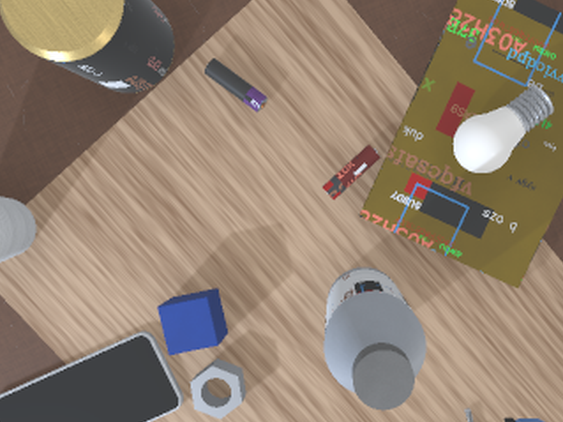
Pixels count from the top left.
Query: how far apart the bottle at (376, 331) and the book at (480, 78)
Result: Around 23.3 cm.
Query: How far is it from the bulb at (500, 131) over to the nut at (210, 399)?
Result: Around 30.7 cm.
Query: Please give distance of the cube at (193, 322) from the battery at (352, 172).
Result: Around 16.7 cm.
